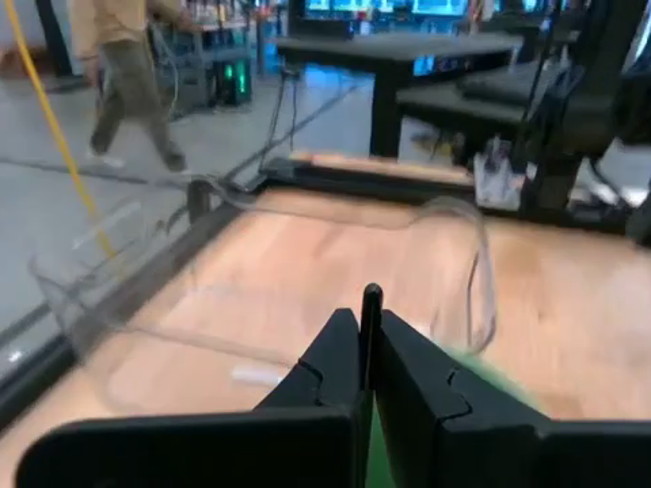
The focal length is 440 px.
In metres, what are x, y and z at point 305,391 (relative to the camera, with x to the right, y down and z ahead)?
(-0.003, 0.022, 0.065)

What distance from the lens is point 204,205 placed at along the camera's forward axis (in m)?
0.510

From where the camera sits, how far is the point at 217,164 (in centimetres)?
298.0

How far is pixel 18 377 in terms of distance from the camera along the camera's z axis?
0.924 ft

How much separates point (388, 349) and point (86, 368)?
0.298 m

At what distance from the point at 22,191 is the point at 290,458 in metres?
3.080

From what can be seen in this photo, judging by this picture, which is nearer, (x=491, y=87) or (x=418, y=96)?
(x=491, y=87)

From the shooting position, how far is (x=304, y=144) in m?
3.192

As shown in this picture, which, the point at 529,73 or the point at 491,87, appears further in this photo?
the point at 529,73

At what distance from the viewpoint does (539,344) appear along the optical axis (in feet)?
1.137

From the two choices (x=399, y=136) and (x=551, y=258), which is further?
(x=399, y=136)

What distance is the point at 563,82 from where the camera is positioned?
1.533ft

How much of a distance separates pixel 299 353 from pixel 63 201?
2580mm

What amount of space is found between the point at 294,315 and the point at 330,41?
0.888 m

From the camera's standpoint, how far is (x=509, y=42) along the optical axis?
3.872ft

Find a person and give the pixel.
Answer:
(132, 75)

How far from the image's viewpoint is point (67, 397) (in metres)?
0.287

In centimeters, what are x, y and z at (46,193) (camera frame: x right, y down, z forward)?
(-161.6, -29.5, 252.9)
